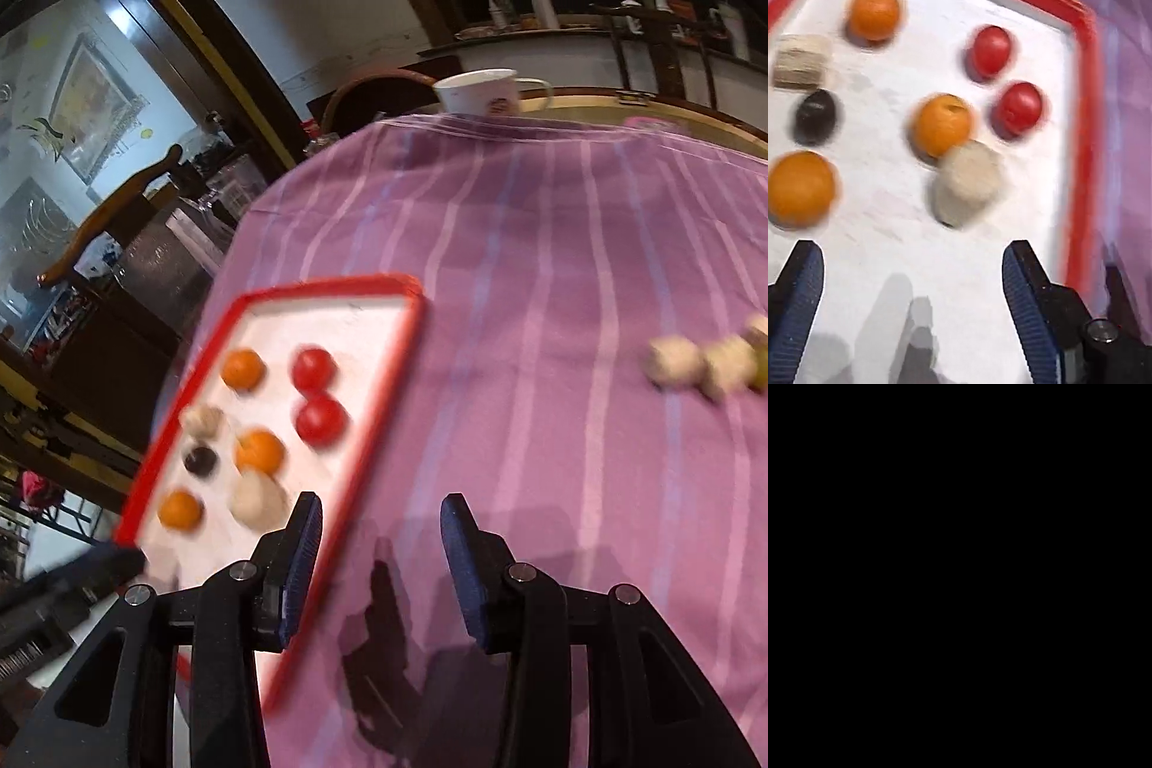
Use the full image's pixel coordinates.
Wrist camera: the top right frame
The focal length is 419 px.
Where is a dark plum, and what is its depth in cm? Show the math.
Location: (816, 117)
Edge pixels: (794, 113), (837, 123)
Size in pixels = √((837 - 794)² + (123 - 113)²) = 44 px
True size ≈ 2.3 cm
Distance = focal length × true size / size in pixels = 419 × 2.3 / 44 = 21.9 cm
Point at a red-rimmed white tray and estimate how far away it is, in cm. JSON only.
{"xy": [1087, 119], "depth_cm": 23.9}
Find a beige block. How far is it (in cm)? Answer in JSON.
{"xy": [802, 62], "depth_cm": 21.8}
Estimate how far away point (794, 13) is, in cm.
26.0
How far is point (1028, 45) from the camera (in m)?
0.29
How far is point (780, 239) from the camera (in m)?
0.19
